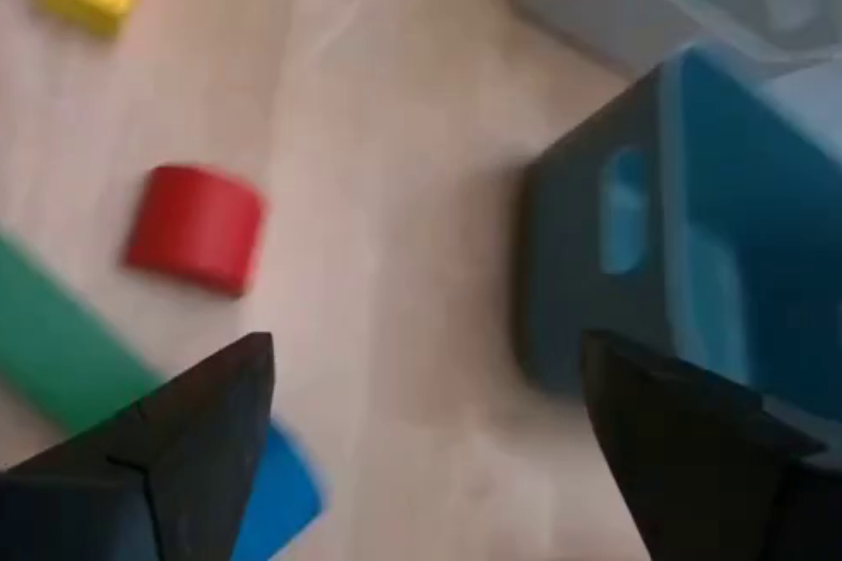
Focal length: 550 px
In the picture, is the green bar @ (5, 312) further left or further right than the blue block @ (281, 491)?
left

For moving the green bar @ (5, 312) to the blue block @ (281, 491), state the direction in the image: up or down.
down

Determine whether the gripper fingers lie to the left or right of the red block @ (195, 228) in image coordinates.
right

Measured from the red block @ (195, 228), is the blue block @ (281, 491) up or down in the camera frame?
down

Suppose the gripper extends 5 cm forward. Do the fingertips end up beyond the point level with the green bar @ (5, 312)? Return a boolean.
true

